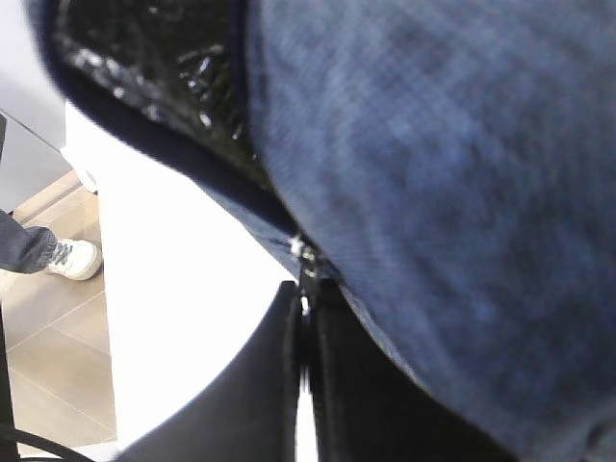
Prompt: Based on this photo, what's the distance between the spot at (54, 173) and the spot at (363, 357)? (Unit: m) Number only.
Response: 2.15

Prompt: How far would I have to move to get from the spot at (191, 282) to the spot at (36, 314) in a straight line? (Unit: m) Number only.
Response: 1.61

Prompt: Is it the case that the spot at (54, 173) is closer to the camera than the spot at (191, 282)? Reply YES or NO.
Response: NO.

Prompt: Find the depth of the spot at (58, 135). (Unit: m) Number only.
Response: 1.77

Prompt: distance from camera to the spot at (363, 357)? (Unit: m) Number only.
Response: 0.08

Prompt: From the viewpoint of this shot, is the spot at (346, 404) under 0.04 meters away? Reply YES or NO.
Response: NO.

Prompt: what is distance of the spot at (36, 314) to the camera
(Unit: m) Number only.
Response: 1.59

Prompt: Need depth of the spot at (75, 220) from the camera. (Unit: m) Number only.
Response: 1.77

